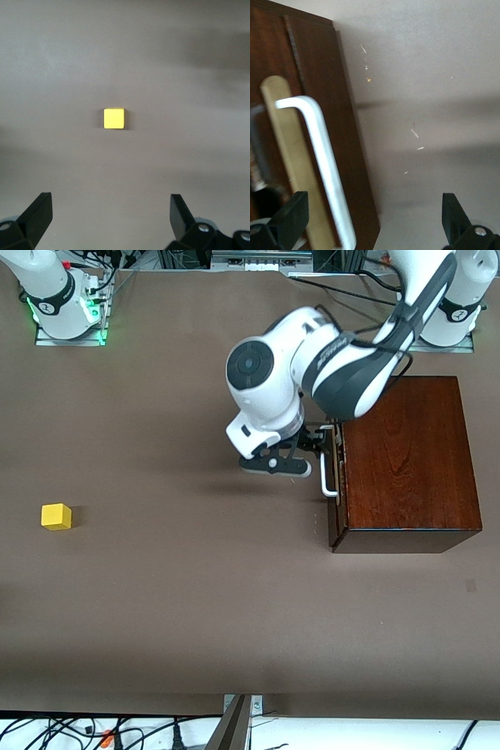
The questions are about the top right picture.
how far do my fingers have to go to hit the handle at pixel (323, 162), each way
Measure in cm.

4.6 centimetres left / 1.7 centimetres up / 3.0 centimetres forward.

